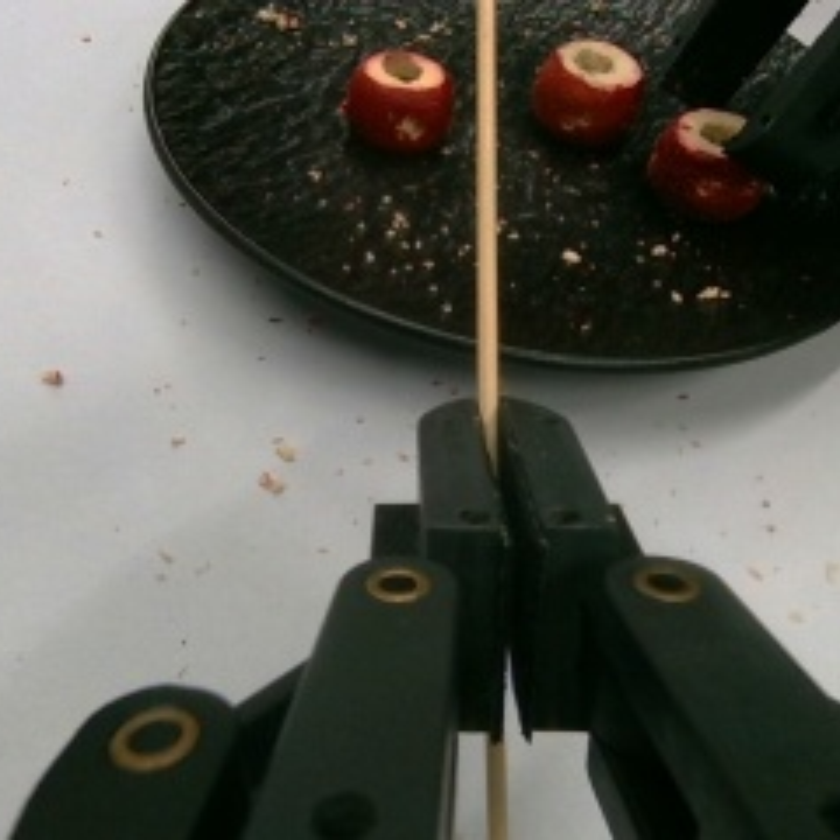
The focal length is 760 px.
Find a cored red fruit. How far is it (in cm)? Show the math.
Pixel: (400, 99)
Endpoints: (353, 85), (449, 117)
Size in pixels = sqrt((449 - 353)^2 + (117 - 85)^2) = 101 px
Physical size: about 2.7 cm
Depth = focal length * physical size / size in pixels = 760 * 2.7 / 101 = 20.3 cm
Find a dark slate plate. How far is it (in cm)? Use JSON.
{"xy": [638, 288], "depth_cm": 18.1}
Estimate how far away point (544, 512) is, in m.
0.08
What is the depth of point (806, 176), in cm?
18.4
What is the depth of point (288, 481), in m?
0.15
